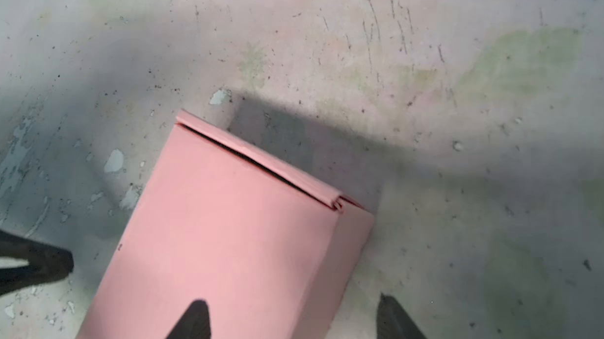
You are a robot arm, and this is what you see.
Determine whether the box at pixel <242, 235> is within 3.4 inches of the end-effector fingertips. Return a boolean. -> True
